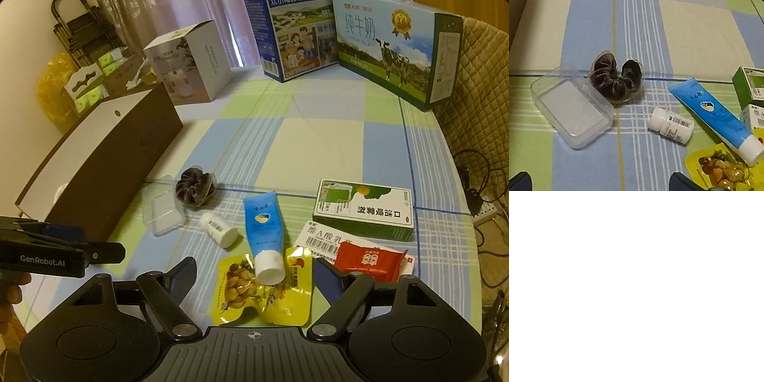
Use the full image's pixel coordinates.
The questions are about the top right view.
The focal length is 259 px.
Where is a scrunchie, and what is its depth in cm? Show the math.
Position in the image: (616, 80)
Edges: (590, 69), (640, 87)
Size in pixels = sqrt((640 - 590)^2 + (87 - 69)^2) = 53 px
True size ≈ 5.8 cm
Distance from the camera = focal length * true size / size in pixels = 259 * 5.8 / 53 = 28.3 cm
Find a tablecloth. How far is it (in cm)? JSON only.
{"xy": [694, 32], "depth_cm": 36.8}
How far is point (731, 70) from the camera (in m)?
0.336
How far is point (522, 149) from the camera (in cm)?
25.8
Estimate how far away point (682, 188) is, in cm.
12.0
